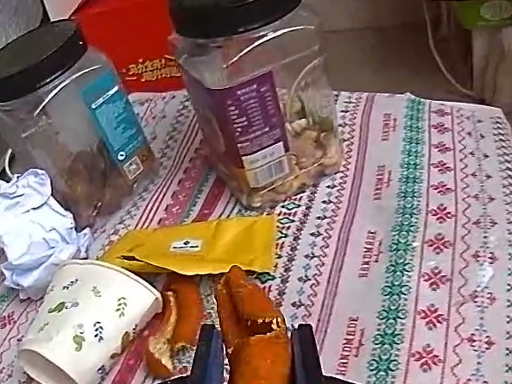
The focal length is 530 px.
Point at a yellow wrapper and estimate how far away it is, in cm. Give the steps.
Pixel: (199, 248)
Edges: (105, 248), (276, 244)
Apparent size = sqrt((276 - 105)^2 + (248 - 244)^2) = 171 px
Physical size ≈ 12.7 cm
Distance from the camera = focal length * physical size / apparent size = 530 * 12.7 / 171 = 39.4 cm
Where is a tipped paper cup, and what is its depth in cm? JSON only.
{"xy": [85, 322], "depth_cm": 31.0}
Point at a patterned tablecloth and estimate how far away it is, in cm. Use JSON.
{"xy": [432, 305], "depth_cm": 31.1}
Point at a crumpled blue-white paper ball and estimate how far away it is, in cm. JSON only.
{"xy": [31, 231], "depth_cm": 38.7}
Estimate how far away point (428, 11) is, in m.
0.905
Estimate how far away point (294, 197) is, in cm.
42.3
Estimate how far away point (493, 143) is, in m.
0.425
